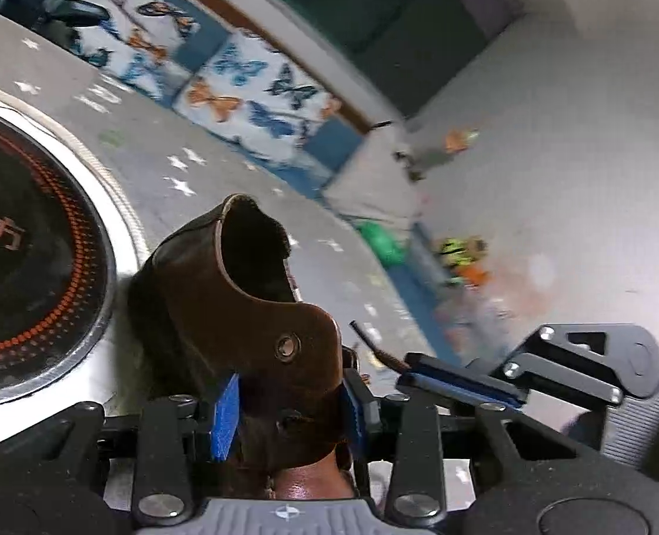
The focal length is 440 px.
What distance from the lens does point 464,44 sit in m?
2.876

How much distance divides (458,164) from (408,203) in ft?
1.807

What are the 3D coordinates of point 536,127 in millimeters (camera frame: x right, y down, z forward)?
(1285, -856, 2380)

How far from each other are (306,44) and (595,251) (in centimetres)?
201.3

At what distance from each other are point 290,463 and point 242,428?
23mm

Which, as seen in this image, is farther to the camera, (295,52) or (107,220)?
(295,52)

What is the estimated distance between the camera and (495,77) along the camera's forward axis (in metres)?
2.736

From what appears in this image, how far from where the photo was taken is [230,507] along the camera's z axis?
0.060m

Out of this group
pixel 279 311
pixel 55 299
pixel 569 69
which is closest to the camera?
pixel 279 311

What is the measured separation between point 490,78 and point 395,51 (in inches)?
27.64

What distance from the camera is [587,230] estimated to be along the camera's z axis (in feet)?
6.465

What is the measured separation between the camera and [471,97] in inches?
111.08

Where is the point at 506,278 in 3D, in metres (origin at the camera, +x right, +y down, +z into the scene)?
(0.953, 0.055, 2.212)

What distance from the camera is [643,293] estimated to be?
167.0cm

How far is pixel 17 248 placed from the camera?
19.4 cm

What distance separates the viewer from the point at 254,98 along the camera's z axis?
68.30 inches

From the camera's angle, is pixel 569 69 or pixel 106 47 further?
pixel 569 69
